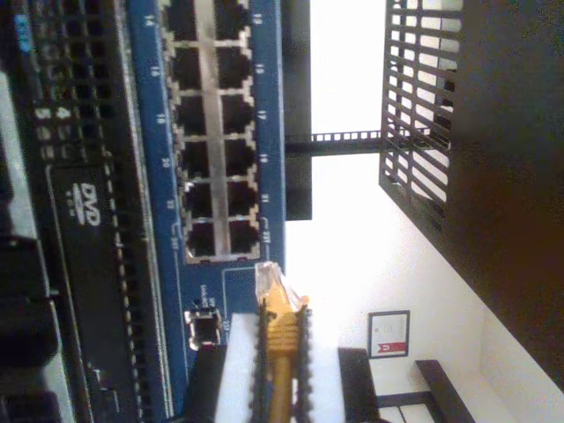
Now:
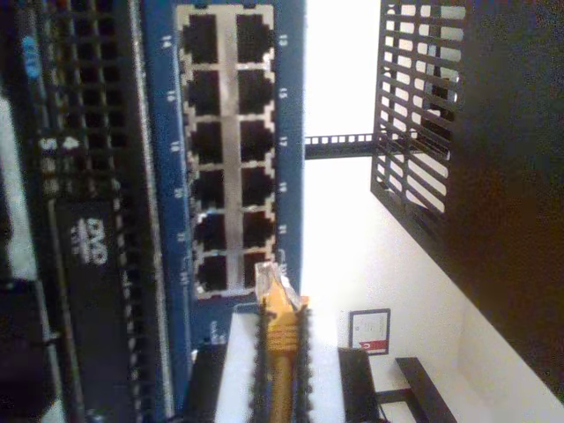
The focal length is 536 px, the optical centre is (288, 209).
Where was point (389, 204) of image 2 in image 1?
[397, 197]
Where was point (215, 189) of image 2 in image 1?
[200, 159]
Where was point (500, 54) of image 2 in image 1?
[495, 42]
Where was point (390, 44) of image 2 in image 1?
[396, 38]
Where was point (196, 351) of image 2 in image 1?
[187, 313]
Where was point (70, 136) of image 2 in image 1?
[62, 106]
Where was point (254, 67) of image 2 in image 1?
[231, 44]
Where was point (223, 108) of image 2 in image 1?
[204, 83]
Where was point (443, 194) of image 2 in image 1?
[445, 183]
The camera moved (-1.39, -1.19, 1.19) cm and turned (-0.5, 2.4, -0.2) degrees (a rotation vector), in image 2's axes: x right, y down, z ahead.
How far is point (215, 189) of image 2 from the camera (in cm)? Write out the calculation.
Same point in image 1: (200, 159)
Lens distortion: small
With the camera's turn undone = (200, 159) rotated by (0.5, -2.4, 0.2) degrees = (177, 154)
Disparity in x = 177 - 215 = -38 px
Pixels from centre = 177 - 288 = -111 px
Depth = (focal length × move right - pixels from centre × move ahead) / disparity = (536 × (-1.39) - (-111) × 1.19) / (-38) = (-745.04 - (-132.09)) / (-38) = -612.95 / (-38) = 16.1 cm
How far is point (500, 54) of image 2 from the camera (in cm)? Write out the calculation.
Same point in image 1: (495, 42)
Lens distortion: small
With the camera's turn undone = (495, 42) rotated by (0.5, -2.4, 0.2) degrees = (471, 40)
Disparity in x = 471 - 500 = -29 px
Pixels from centre = 471 - 288 = 183 px
Depth = (focal length × move right - pixels from centre × move ahead) / disparity = (536 × (-1.39) - 183 × 1.19) / (-29) = (-745.04 - 217.77) / (-29) = -962.81 / (-29) = 33.2 cm
